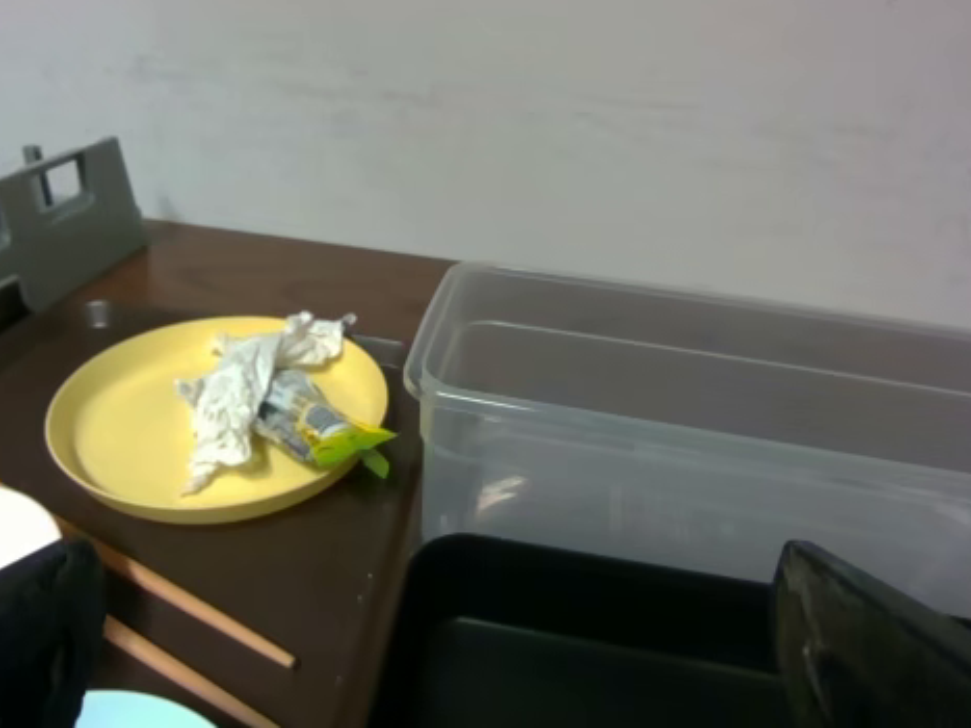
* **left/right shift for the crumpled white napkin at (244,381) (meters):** 0.103 to the left
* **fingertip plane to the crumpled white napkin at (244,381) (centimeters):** 25.9
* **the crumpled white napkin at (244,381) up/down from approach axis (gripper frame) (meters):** 0.099 down
